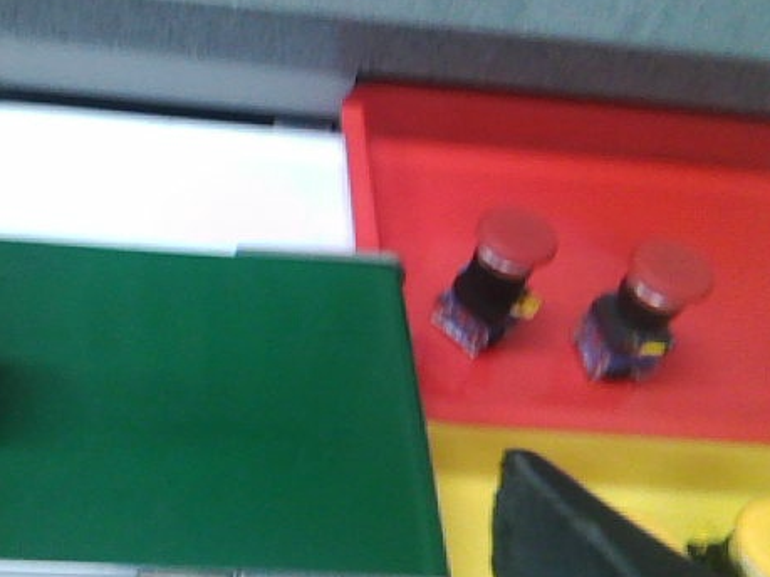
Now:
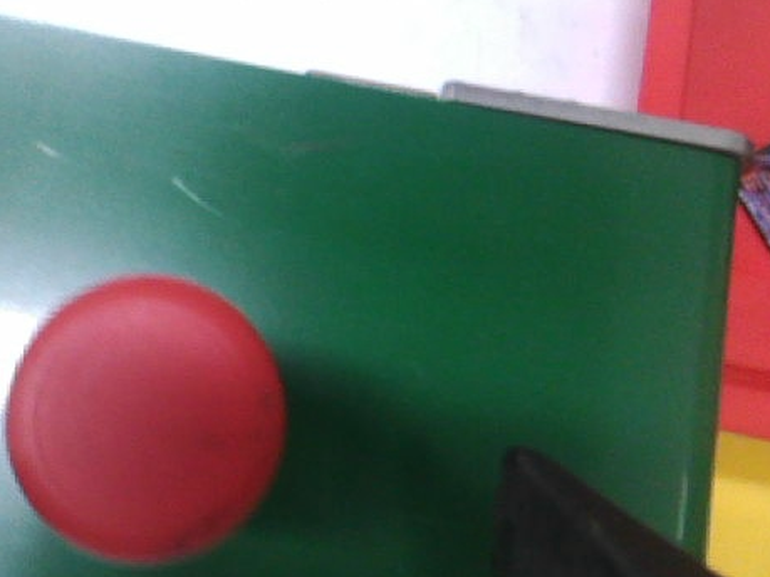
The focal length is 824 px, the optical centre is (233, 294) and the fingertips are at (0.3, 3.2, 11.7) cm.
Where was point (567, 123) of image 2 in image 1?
[301, 260]
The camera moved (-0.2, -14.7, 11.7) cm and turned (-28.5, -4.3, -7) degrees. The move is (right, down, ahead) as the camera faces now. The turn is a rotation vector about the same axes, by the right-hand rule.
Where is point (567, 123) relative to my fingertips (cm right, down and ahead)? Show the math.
Same point in image 1: (301, 260)
Lens distortion: small
Without the rotation = (301, 260) rotated by (28.5, 4.3, 7) degrees = (414, -185)
Shift in y = -185 − 123 = -308 px
Pixels from centre = -185 − 294 = -479 px
Depth = (focal length × move down − pixels from centre × move ahead) / shift = (824 × (-14.7) − (-479) × 11.7) / (-308) = (-12112.8 − (-5604.3)) / (-308) = -6508.5 / (-308) = 21.1 cm
Right of the camera = (x − centre x) × depth / focal length = (567 − 233) × 21.1 / 824 = 8.6 cm
Down from the camera = (y − centre y) × depth / focal length = (123 − 294) × 21.1 / 824 = -4.4 cm
Offset = (right, down, depth) − fingertips = (8.6, -4.4, 21.1) − (0.3, 3.2, 11.7) = (8.3, -7.6, 9.4) cm
Would closing now pinch that exact spot? no
